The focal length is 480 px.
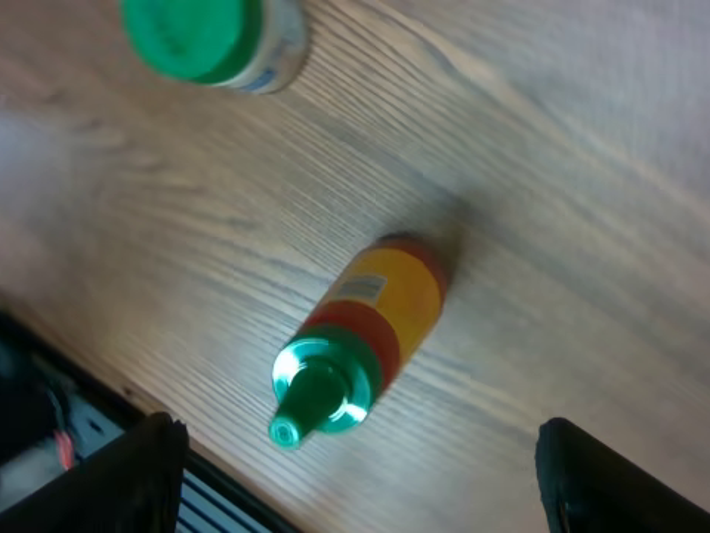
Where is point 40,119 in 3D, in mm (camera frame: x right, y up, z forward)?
(-242, 114, 375)

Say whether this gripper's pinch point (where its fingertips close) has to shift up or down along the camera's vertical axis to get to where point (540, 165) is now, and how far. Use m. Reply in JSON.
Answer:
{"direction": "up", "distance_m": 0.094}

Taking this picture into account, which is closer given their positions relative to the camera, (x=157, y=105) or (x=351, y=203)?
(x=351, y=203)

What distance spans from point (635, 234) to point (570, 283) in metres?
0.046

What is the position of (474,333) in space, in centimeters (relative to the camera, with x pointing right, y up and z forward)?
(7.9, -4.4, 31.4)

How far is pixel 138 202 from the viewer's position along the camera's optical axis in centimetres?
36.7

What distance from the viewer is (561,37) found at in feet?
0.847

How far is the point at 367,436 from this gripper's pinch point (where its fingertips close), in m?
0.278

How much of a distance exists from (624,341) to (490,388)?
8.9 centimetres

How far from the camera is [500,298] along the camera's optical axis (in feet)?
0.993

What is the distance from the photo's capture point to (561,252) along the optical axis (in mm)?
285

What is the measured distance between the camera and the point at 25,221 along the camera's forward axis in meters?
0.405

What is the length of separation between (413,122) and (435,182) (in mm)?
39

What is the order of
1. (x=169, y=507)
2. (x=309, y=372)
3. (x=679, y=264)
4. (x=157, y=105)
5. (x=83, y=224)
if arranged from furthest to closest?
1. (x=83, y=224)
2. (x=157, y=105)
3. (x=679, y=264)
4. (x=309, y=372)
5. (x=169, y=507)

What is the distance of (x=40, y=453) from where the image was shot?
41.5 cm

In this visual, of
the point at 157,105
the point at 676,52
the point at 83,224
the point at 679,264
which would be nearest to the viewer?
the point at 676,52

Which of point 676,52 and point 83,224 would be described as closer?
point 676,52

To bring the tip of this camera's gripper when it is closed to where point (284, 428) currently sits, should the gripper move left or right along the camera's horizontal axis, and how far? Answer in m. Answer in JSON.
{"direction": "left", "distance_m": 0.025}

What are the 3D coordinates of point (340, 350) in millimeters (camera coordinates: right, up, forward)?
(-5, -30, 175)

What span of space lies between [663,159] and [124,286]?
0.387m

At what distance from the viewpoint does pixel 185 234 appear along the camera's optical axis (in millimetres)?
361

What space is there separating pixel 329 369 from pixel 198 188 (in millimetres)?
225

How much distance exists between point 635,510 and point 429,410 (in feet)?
0.937

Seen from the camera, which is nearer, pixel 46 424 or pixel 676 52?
pixel 676 52

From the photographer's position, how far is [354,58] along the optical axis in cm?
29.4

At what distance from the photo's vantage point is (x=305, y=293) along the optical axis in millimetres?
344

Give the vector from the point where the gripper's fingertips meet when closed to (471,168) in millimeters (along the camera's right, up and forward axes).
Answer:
(68, 94, 194)
